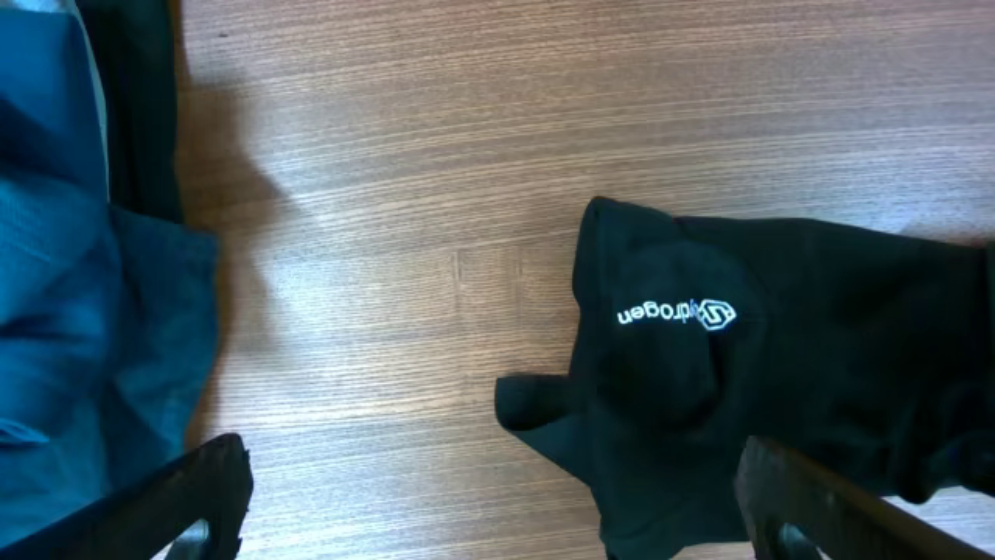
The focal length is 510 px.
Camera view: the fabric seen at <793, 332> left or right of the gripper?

right

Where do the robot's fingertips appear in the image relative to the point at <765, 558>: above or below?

above

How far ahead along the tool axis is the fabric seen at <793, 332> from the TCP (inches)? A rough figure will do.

7 in

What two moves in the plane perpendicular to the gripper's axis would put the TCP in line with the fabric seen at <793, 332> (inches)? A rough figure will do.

7 in to the right, 3 in down

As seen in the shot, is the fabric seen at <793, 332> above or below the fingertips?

above

